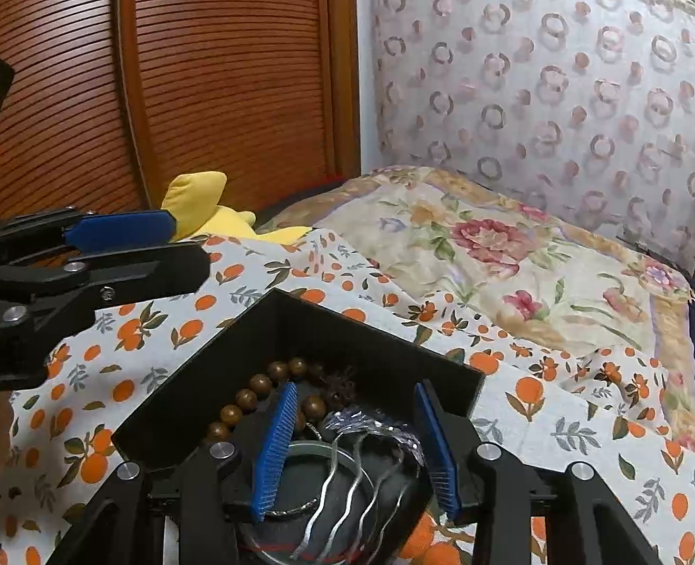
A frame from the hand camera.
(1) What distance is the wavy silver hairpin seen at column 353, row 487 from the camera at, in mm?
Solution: About 131 millimeters
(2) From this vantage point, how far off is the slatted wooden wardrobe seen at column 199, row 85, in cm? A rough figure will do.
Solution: About 68 centimeters
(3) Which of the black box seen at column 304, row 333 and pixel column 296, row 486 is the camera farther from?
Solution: The black box seen at column 304, row 333
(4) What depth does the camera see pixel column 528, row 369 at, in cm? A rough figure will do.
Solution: About 48 centimeters
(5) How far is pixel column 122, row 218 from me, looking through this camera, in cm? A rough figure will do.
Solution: About 13 centimeters
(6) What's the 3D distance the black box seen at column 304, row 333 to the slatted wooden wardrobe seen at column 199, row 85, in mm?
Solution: About 826 millimeters
